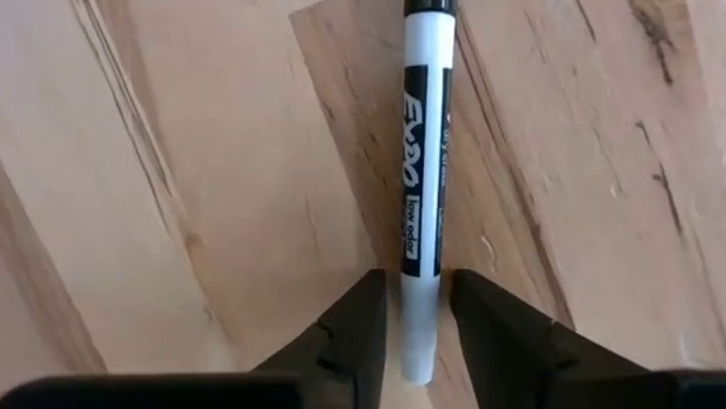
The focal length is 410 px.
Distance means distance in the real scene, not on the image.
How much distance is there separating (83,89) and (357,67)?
0.06 m

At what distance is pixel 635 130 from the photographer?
3.38 inches

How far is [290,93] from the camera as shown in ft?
0.30

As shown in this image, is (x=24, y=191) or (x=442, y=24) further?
(x=24, y=191)

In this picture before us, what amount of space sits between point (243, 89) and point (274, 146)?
0.55 inches

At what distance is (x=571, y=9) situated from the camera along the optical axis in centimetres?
8.3

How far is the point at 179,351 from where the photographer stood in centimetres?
10.4

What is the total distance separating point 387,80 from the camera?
0.290 ft

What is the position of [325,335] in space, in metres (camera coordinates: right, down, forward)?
(-0.006, 0.022, 0.068)

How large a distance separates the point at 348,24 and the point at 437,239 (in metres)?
0.05

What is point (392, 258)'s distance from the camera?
96mm

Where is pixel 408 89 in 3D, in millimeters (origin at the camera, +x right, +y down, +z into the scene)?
(9, -23, 83)

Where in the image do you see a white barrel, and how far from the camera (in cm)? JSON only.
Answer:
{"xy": [416, 150], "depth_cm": 8.4}

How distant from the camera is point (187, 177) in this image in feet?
0.32

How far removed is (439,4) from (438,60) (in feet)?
0.03

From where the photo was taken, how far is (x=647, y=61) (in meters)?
0.08
